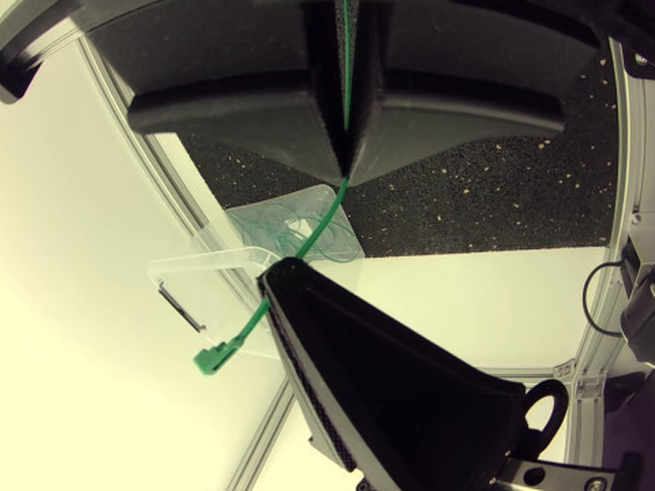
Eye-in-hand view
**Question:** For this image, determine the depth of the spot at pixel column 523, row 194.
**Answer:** 300mm

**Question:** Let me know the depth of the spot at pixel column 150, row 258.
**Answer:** 528mm

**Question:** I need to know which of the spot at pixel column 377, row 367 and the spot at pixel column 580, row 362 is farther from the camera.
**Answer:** the spot at pixel column 580, row 362

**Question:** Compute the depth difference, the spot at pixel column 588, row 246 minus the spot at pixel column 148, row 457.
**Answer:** -141mm

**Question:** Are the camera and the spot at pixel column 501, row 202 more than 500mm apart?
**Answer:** nope

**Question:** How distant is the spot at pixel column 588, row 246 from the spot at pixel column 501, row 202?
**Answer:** 142mm

